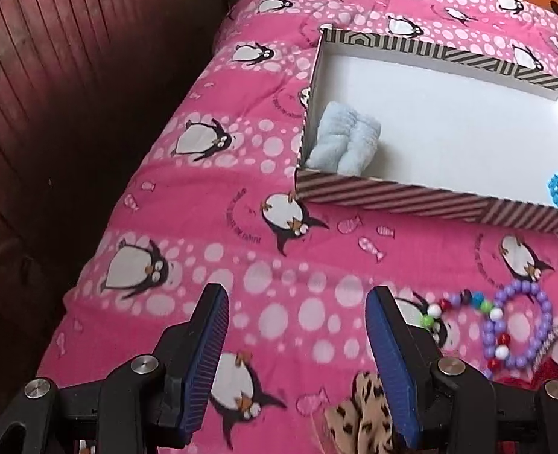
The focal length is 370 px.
The real-world distance between the surface at <315, 234> and the surface at <167, 211> is approximately 11.5 cm.
Measured from the camera, the surface at <99, 137> is 40.7 cm away.
Along the camera's viewing axis, the surface at <16, 43> is 23.9 cm out.
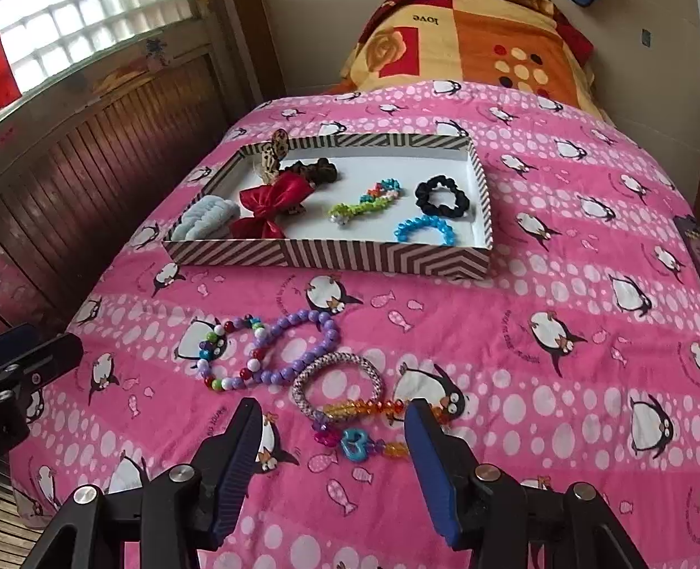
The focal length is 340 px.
The real-world distance between the surface at <464, 52> and the surface at <509, 123> is approximately 22.7 cm.
Measured from the camera, the surface at <380, 296> is 28.3 cm away.
Along the camera's viewing axis, the surface at <465, 436> is 19.4 cm out.
